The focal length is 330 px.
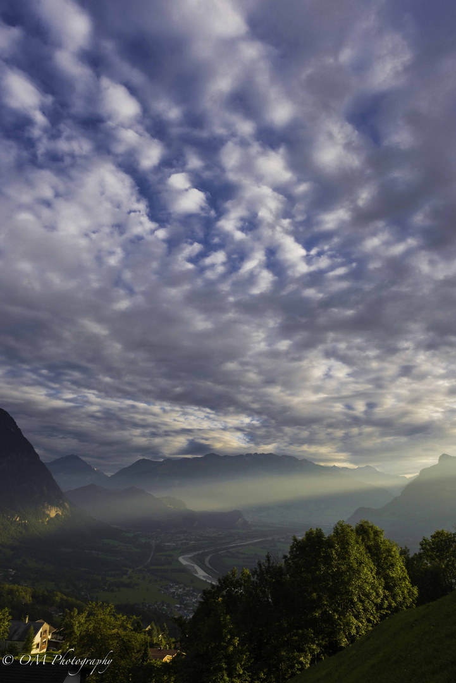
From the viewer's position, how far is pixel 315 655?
1706 inches

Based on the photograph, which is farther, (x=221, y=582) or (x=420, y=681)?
(x=221, y=582)

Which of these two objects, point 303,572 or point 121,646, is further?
point 121,646

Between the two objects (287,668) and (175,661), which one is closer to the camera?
(287,668)

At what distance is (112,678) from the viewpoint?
55.7 m

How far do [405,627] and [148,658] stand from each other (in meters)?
49.3

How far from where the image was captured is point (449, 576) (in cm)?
6569

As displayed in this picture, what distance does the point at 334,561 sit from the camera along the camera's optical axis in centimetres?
4588

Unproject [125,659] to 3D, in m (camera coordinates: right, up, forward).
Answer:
(-18.01, -55.85, 57.84)

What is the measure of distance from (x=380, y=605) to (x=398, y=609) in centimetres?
598

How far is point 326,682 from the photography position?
3008 cm

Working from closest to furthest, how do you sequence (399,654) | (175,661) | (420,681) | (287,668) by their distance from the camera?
(420,681) < (399,654) < (287,668) < (175,661)

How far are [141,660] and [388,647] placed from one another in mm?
49128

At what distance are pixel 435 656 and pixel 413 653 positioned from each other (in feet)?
10.0

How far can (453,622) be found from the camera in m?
26.6

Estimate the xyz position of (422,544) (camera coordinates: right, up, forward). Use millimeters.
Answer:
(44644, -46456, 75438)

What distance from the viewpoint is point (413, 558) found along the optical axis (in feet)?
246

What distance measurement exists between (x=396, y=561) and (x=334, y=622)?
18720 millimetres

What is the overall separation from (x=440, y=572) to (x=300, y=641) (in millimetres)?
44882

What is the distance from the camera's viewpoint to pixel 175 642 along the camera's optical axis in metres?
58.0

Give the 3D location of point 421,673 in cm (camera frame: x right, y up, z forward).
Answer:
(1250, -2143, 2127)

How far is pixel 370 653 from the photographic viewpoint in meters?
30.7

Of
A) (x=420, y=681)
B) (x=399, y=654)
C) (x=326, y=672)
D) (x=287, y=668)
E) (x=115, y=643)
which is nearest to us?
(x=420, y=681)
